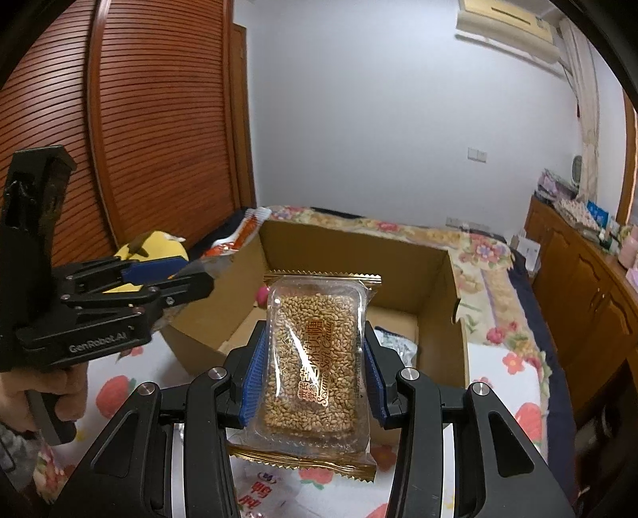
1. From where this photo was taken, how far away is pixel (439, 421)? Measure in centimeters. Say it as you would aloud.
Five centimetres.
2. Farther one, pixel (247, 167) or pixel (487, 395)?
Pixel (247, 167).
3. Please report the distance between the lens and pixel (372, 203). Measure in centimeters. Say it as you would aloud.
Two hundred centimetres.
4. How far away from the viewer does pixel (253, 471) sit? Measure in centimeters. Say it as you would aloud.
Eighteen centimetres.
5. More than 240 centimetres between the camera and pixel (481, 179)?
No.
